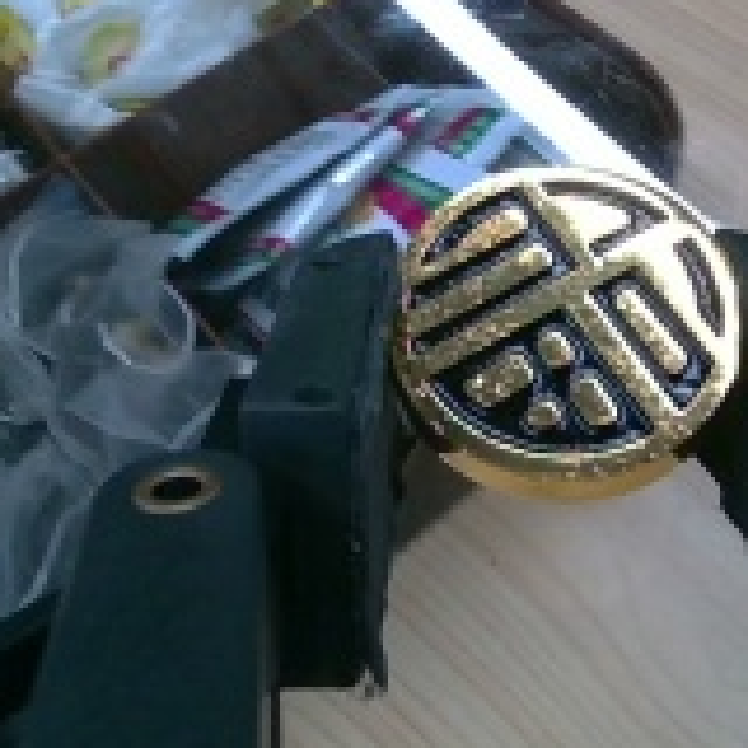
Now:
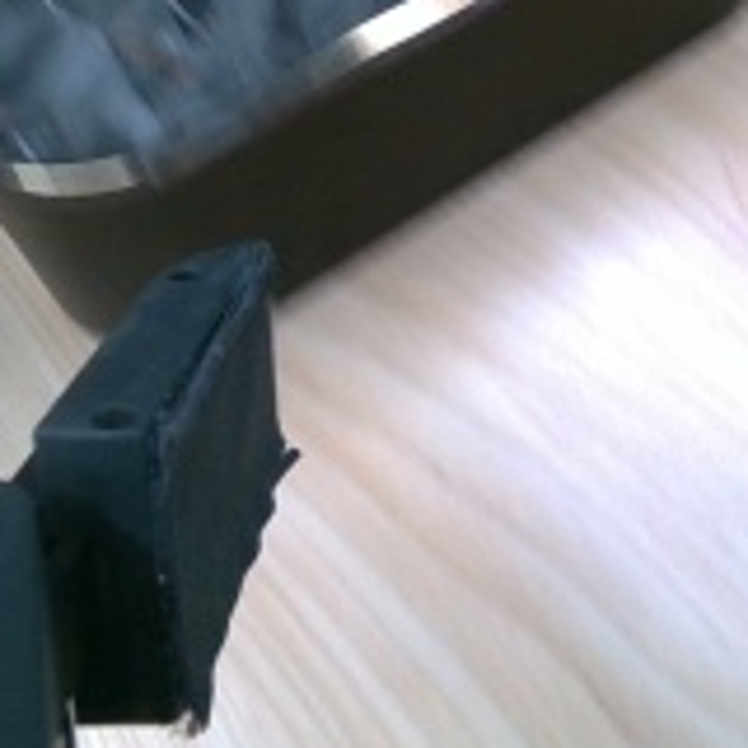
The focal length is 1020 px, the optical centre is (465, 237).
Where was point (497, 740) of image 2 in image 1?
out of view
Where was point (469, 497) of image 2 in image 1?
out of view
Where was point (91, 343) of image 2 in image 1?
out of view
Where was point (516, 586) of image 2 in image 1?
out of view
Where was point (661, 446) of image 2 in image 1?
out of view
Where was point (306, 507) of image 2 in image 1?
out of view
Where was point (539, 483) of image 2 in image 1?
out of view
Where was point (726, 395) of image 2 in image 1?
out of view
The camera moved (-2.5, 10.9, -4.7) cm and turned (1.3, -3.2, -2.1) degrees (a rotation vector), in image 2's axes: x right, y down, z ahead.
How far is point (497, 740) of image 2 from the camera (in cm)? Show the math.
Match in image 1: out of view, so can't triangulate
Depth: about 20.0 cm
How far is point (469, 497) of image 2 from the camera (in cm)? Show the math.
Match in image 1: out of view, so can't triangulate
Depth: about 23.2 cm
